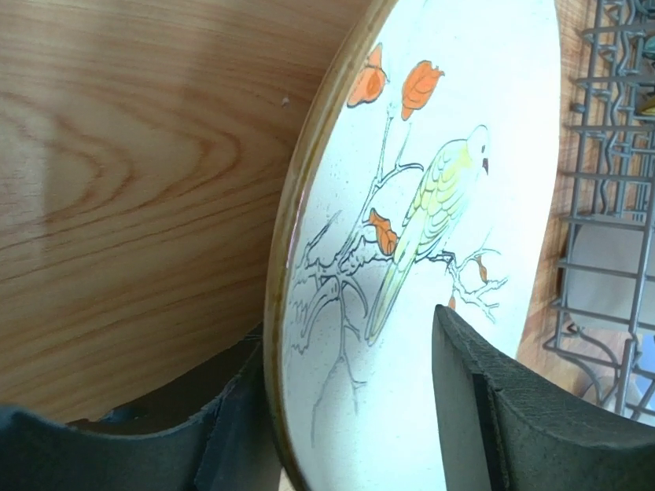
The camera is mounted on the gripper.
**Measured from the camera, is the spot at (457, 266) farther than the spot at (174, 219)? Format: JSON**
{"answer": true}

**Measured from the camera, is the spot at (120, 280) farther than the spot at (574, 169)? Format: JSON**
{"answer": false}

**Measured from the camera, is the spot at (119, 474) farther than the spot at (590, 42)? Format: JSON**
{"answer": false}

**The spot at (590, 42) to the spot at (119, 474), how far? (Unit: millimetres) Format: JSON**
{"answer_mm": 375}

